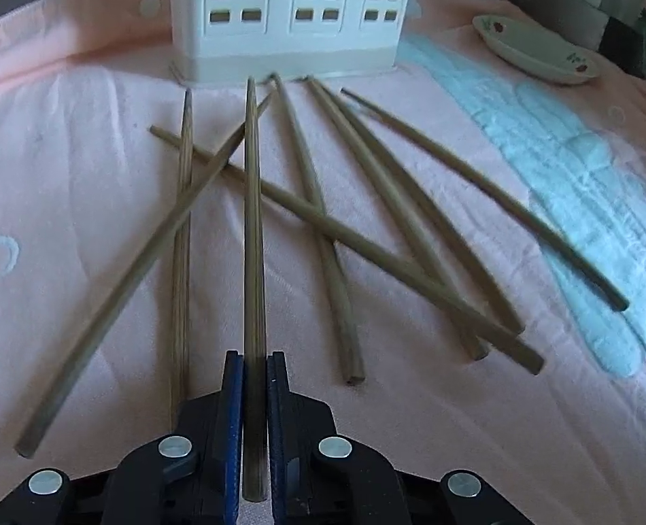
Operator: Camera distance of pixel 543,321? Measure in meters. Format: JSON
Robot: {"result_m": 0.178}
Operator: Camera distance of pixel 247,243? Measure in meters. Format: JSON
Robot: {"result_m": 0.166}
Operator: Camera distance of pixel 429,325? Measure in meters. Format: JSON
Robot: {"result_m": 0.165}
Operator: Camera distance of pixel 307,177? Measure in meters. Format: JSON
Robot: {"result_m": 0.212}
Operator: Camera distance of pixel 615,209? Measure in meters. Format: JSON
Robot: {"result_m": 0.265}
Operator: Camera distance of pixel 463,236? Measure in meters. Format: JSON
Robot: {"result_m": 0.206}
